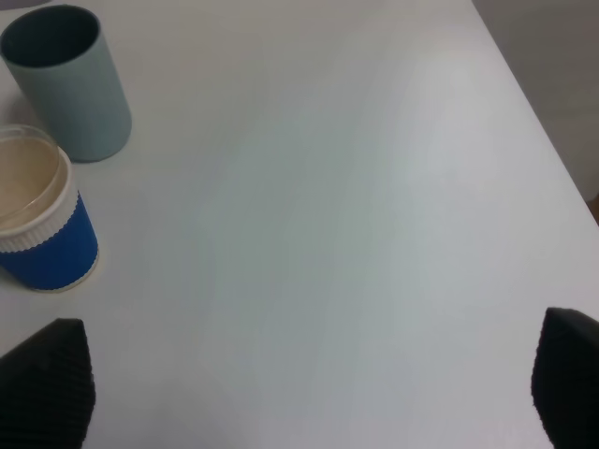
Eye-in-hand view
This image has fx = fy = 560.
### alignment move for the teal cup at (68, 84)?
16.0 centimeters to the left and 1.6 centimeters up to line up with the teal cup at (68, 84).

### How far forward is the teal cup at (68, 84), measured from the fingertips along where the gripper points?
29.8 centimeters more.

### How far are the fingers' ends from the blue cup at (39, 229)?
That's about 25.5 centimeters.

